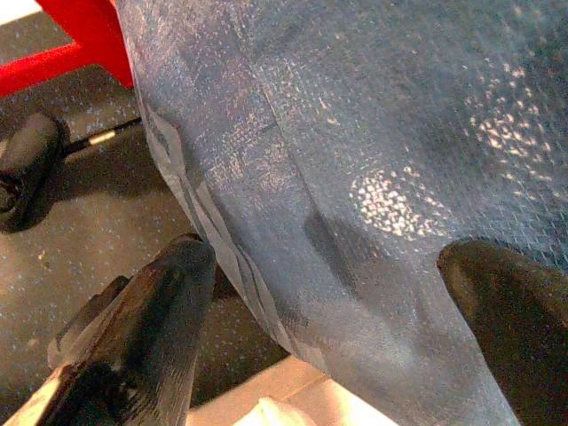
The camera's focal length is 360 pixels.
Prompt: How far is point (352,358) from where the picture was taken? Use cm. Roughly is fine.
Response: About 19 centimetres from the camera.

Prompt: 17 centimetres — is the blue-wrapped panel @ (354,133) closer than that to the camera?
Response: Yes

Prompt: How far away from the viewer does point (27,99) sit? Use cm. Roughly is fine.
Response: The depth is 57 centimetres.

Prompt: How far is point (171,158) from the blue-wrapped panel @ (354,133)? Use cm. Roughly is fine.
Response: I get 22 centimetres.

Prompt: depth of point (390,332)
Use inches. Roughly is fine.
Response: 6 inches from the camera.

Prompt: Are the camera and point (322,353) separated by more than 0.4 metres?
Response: No

